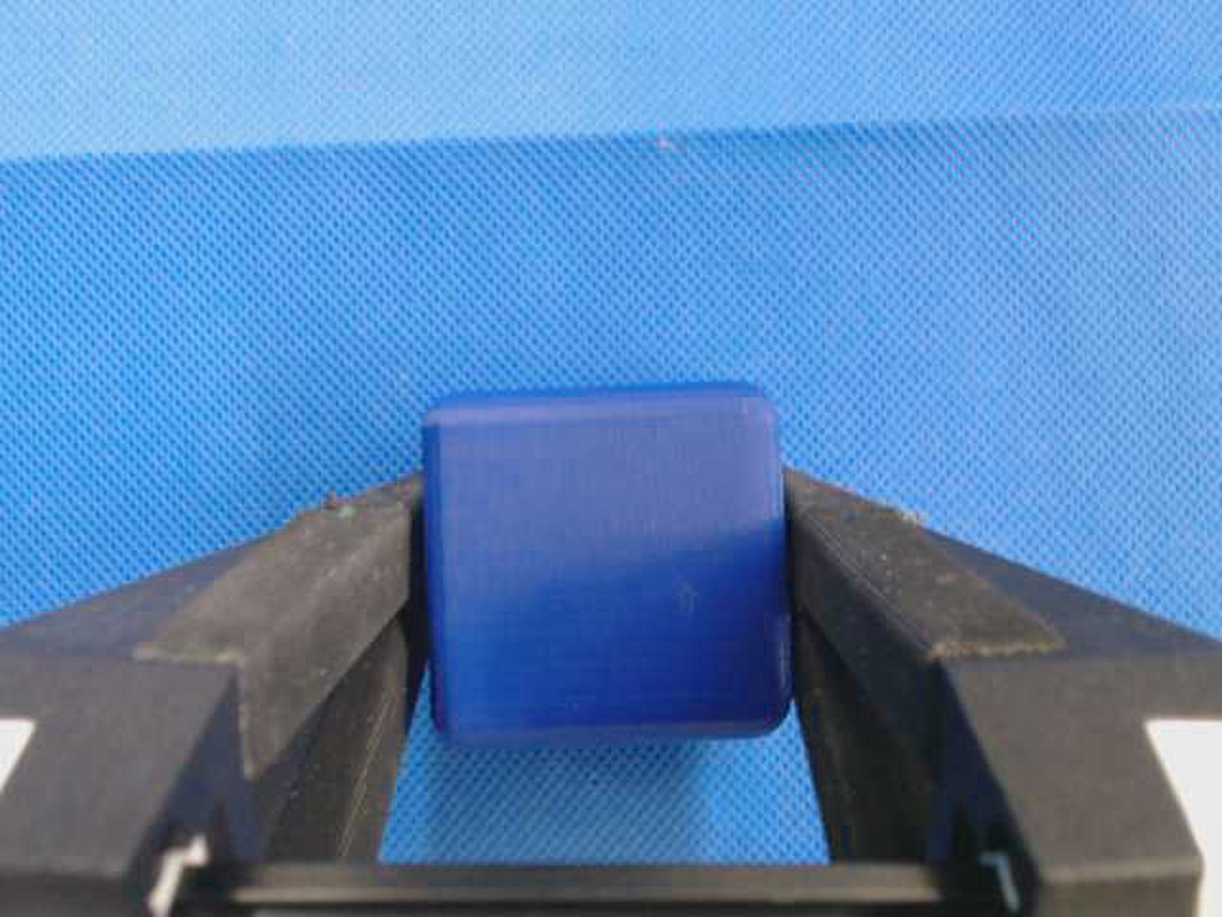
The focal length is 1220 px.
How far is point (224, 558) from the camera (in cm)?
12.1
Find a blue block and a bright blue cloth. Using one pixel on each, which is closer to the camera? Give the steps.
Blue block: at (604, 560), depth ~ 13.8 cm
Bright blue cloth: at (955, 289), depth ~ 18.1 cm
Compare the depths: 13.8 < 18.1
Closer to the camera: blue block
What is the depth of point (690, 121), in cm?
18.2
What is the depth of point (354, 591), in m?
0.126
